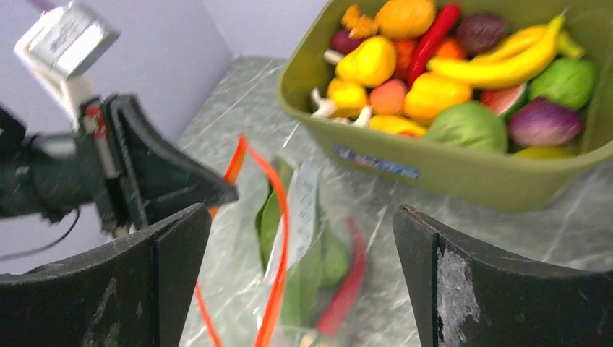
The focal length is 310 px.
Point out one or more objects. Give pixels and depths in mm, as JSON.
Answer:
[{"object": "red chili", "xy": [347, 285], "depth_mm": 414}]

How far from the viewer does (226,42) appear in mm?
803

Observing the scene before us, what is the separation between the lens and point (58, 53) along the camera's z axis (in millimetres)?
181

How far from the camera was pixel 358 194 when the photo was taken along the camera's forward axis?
1.628 ft

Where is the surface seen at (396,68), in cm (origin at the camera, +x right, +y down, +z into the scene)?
(13.3, -16.3, 49.2)

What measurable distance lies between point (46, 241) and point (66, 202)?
1.569ft

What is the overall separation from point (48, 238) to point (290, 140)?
47.9 cm

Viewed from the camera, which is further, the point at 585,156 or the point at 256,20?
the point at 256,20

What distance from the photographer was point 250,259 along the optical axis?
503 mm

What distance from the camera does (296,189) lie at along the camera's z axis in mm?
302

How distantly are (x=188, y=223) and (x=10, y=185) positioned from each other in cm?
16.5

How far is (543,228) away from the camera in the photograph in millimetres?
387

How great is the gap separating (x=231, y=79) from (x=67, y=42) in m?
0.60

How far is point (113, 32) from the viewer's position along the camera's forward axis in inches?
7.71

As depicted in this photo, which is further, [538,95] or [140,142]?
[538,95]

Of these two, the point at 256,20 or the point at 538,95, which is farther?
the point at 256,20

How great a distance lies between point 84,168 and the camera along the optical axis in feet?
0.68

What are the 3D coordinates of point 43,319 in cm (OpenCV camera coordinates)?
(-5.0, 2.8, 5.8)
